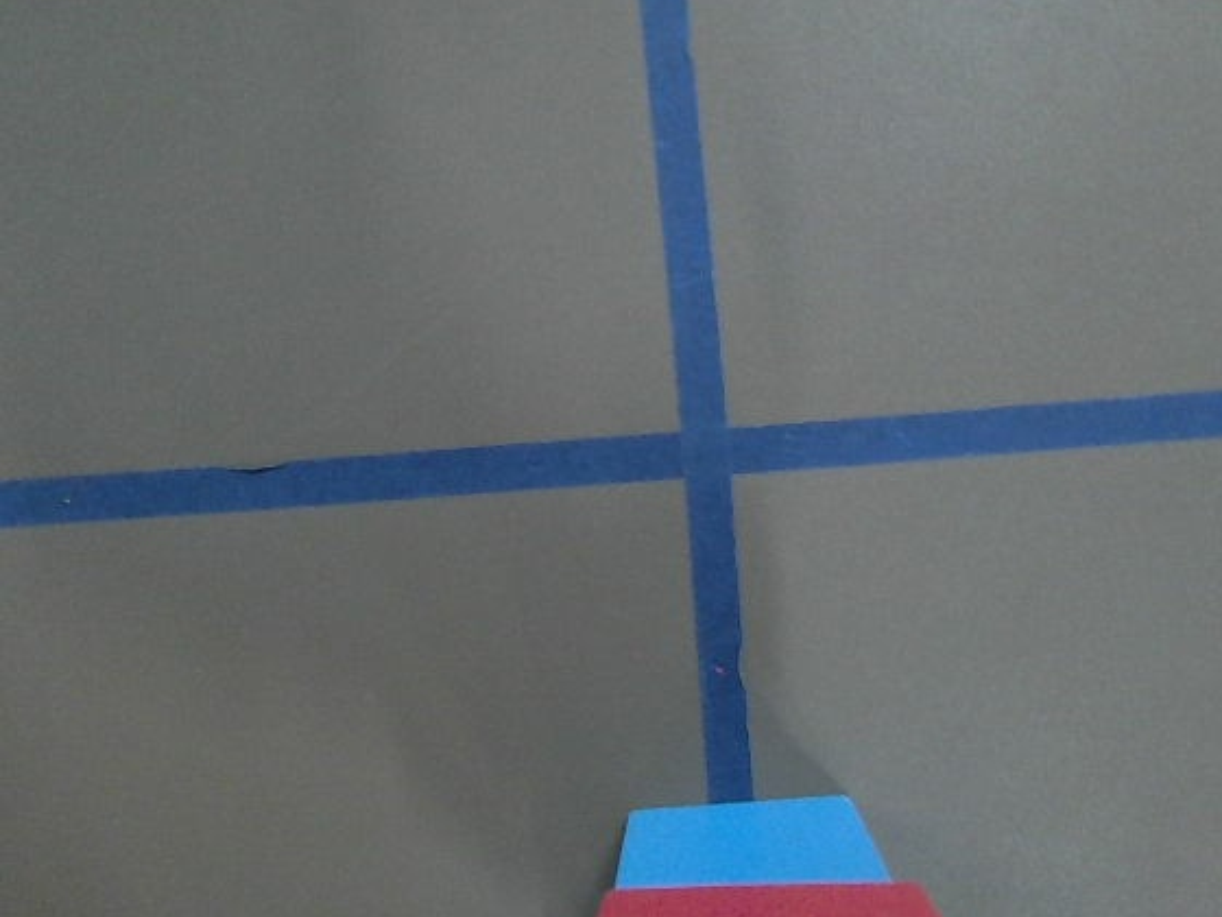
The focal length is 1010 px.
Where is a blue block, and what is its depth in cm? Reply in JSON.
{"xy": [777, 841], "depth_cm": 19.8}
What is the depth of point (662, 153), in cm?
21.7
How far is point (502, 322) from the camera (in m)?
0.219
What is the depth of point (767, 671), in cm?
22.2
